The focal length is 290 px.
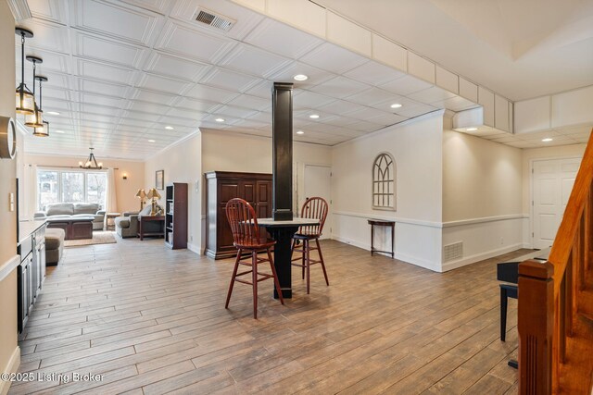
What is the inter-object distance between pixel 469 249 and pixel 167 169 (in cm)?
797

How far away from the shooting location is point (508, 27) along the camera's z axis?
3.47 meters

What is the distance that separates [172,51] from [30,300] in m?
2.90

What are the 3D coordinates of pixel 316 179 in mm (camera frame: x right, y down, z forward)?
(518, -458, 7547)

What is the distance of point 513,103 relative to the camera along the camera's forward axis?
5.18 meters

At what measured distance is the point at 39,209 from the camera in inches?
394

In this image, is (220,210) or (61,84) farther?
(220,210)

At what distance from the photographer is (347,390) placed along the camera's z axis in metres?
1.87

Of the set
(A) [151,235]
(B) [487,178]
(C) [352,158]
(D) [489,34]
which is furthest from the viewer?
(A) [151,235]

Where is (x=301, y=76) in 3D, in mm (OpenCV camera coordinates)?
(60, -1426, 3408)

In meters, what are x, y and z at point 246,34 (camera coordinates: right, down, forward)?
(-0.45, -1.46, 2.60)

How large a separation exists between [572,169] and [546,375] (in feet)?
23.3

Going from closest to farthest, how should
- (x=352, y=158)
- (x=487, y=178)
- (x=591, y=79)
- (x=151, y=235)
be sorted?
(x=591, y=79) < (x=487, y=178) < (x=352, y=158) < (x=151, y=235)

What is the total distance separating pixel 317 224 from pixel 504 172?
5139 mm

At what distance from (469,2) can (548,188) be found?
5.33m

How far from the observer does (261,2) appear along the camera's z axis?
234 cm

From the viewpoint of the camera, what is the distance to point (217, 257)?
5637mm

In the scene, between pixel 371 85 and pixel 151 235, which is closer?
pixel 371 85

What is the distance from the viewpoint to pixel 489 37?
3312mm

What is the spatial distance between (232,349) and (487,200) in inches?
219

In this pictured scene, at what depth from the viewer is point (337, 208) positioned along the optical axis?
7.55 m

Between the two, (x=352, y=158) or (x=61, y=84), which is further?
(x=352, y=158)

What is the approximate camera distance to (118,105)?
4621mm
